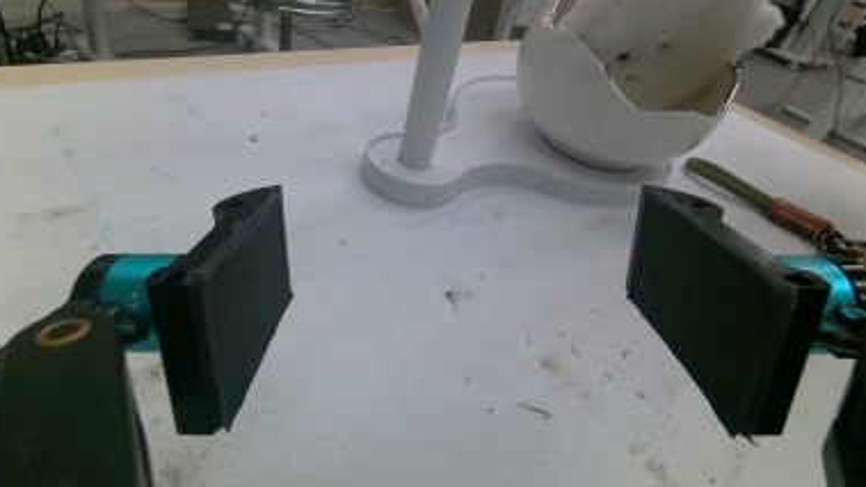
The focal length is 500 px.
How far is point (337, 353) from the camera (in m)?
0.189
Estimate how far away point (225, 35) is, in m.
1.987
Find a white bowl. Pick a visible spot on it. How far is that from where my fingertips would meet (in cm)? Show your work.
Where the fingertips would meet: at (458, 245), depth ≈ 11.4 cm
White bowl: at (620, 138), depth ≈ 29.4 cm
Ahead = object depth − fingertip depth = 29.4 − 11.4 = 18.0 cm
Right of the fingertips ≈ 11.2 cm
Down from the fingertips ≈ -5.2 cm
Straight-line distance = √(ahead² + right² + down²) = √(18.0² + 11.2² + (-5.2)²) = 21.8 cm
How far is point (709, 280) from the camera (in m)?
0.082
